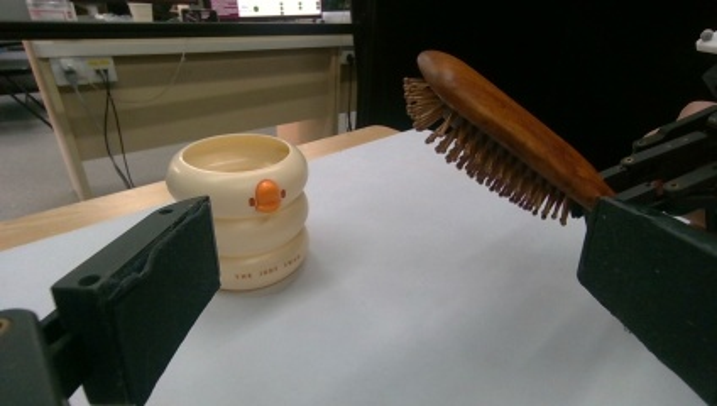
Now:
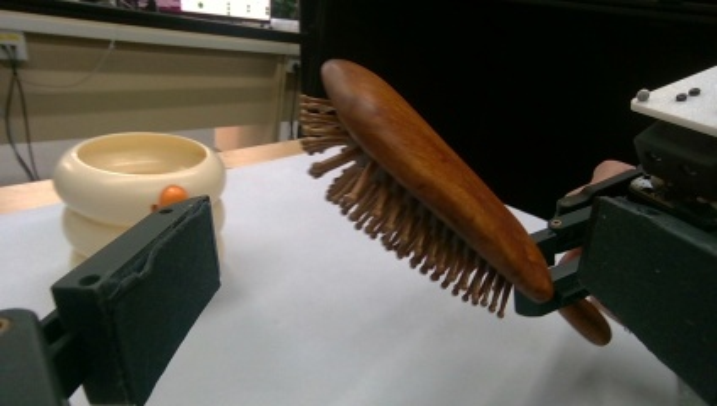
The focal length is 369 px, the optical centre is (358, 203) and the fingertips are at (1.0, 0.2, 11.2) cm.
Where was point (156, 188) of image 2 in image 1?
[251, 183]
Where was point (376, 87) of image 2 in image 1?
[453, 65]
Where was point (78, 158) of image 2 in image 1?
[184, 161]
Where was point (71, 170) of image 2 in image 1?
[180, 172]
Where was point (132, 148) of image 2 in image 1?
[224, 149]
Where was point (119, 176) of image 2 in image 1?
[219, 175]
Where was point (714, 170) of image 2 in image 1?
out of view
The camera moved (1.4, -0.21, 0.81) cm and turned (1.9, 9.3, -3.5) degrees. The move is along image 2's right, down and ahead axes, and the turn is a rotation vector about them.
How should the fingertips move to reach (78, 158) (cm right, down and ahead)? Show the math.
In image 1: (184, 161)
Lens distortion: small
Without the rotation = (184, 161) rotated by (-1.9, -9.3, 3.5) degrees = (108, 156)
Disparity in x = 108 - 78 = 30 px
Pixels from centre = 108 - 358 = -250 px
Depth = (focal length * move right - pixels from centre * move ahead) / disparity = (369 * 1.4 - (-250) * 0.81) / 30 = (516.6 - (-202.5)) / 30 = 719.1 / 30 = 24.0 cm
Right of the camera ~ -18.5 cm
Down from the camera ~ -3.0 cm
Offset = (right, down, depth) - fingertips = (-18.5, -3.0, 24.0) - (1.0, 0.2, 11.2) = (-19.5, -3.2, 12.8) cm
Between the fingers? no
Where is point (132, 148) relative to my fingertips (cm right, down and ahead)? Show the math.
In image 1: (224, 149)
Lens distortion: small
Without the rotation = (224, 149) rotated by (-1.9, -9.3, 3.5) degrees = (156, 147)
Disparity in x = 156 - 132 = 24 px
Pixels from centre = 156 - 358 = -202 px
Depth = (focal length * move right - pixels from centre * move ahead) / disparity = (369 * 1.4 - (-202) * 0.81) / 24 = (516.6 - (-163.62)) / 24 = 680.22 / 24 = 28.3 cm
Right of the camera ~ -17.5 cm
Down from the camera ~ -4.3 cm
Offset = (right, down, depth) - fingertips = (-17.5, -4.3, 28.3) - (1.0, 0.2, 11.2) = (-18.5, -4.5, 17.1) cm
Between the fingers? no
